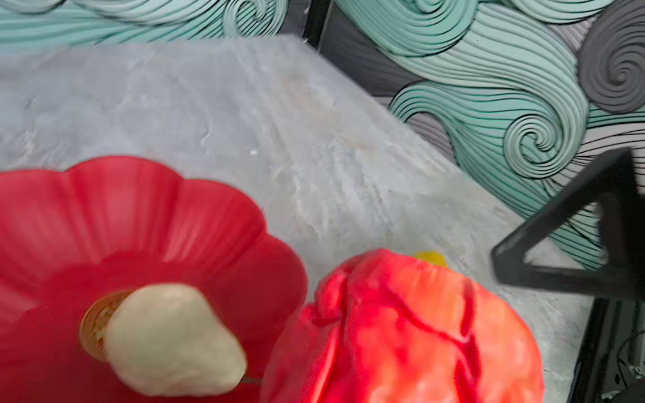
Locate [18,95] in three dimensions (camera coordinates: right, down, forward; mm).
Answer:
(-312, -100, 458)

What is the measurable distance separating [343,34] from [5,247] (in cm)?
68.7

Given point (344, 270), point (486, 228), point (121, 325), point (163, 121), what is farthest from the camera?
point (486, 228)

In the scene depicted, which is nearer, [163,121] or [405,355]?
[405,355]

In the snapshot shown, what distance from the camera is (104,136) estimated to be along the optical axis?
1.479 ft

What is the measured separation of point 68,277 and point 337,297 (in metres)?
0.313

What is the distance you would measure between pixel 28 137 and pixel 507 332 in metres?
0.478

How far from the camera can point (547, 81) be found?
0.592 meters

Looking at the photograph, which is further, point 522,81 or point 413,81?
point 413,81

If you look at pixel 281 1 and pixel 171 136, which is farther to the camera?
pixel 281 1

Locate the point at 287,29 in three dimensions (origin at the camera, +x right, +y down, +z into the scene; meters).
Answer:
(-0.064, -0.323, 0.831)

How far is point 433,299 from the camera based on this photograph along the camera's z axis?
0.248 ft

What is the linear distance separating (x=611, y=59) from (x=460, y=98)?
0.237 m

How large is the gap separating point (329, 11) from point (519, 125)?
0.445 m

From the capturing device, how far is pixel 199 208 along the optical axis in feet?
1.211

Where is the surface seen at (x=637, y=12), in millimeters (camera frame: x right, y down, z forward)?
(437, -243, 498)

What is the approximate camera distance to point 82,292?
318 mm

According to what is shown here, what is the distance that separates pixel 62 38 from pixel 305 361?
24.77 inches

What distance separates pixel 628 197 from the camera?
15.1 cm

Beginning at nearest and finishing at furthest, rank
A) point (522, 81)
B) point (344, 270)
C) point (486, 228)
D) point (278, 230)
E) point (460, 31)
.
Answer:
point (344, 270) < point (278, 230) < point (486, 228) < point (522, 81) < point (460, 31)

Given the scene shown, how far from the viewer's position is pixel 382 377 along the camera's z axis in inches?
2.56

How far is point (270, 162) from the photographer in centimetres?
50.5

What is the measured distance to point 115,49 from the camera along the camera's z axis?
22.78 inches
